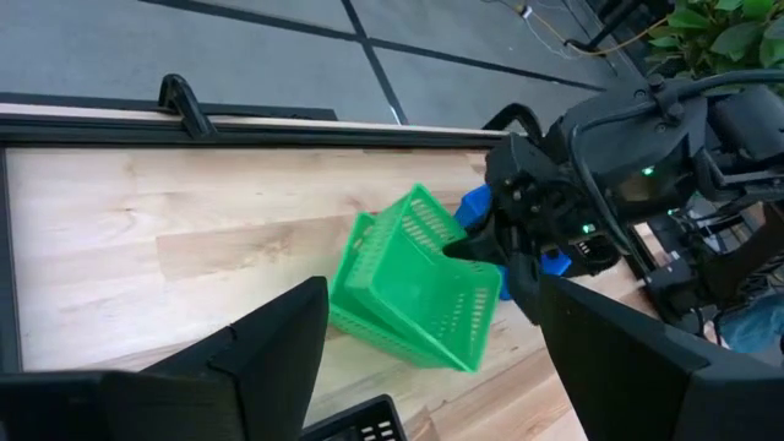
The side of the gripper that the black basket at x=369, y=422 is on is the left.
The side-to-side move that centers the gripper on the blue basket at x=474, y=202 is 8.5 cm right.
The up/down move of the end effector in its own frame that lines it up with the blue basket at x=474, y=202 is 8.5 cm down.
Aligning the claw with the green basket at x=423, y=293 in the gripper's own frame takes 1.7 cm right and 15.5 cm down.
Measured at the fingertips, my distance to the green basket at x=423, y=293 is 31.3 cm.
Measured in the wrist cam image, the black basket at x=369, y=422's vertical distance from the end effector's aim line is 21.4 cm down.
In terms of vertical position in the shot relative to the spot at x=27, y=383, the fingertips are further up.
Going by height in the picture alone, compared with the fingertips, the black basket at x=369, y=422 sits lower.
